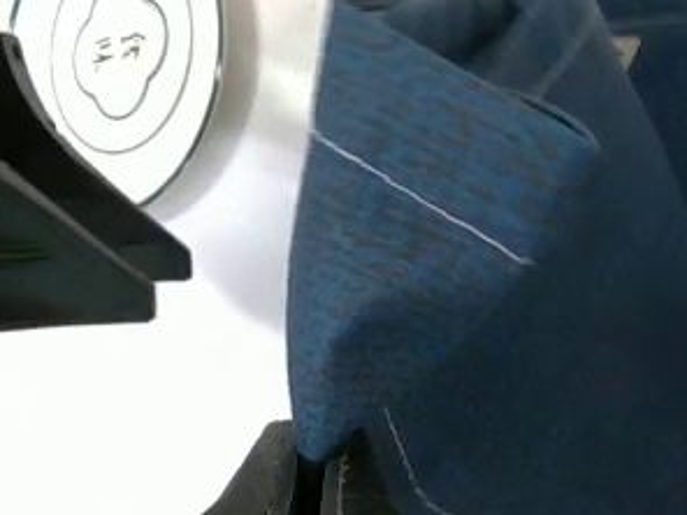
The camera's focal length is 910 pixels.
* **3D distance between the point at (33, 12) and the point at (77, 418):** 0.249 m
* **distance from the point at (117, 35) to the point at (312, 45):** 0.139 m
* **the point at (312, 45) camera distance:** 0.450 m
